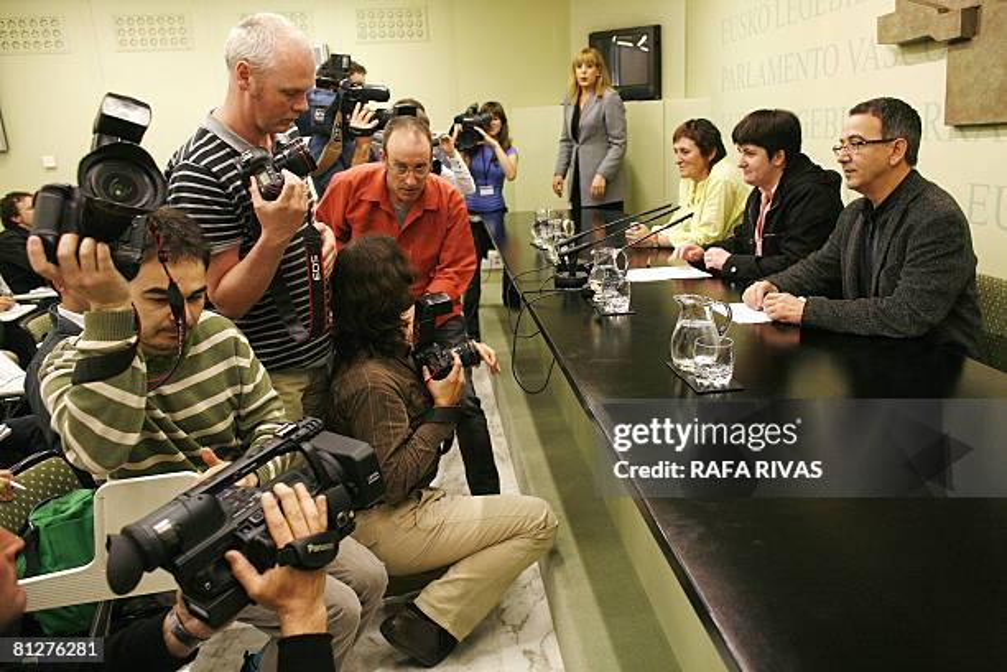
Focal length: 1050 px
Q1. I'd like to know the width of the sneaker located at 418,636. Measure in metres.
A1. about 0.10 m

Q2. What is the distance between the camera and the table microphone located at 571,254, in metres?
A2. about 3.18 m

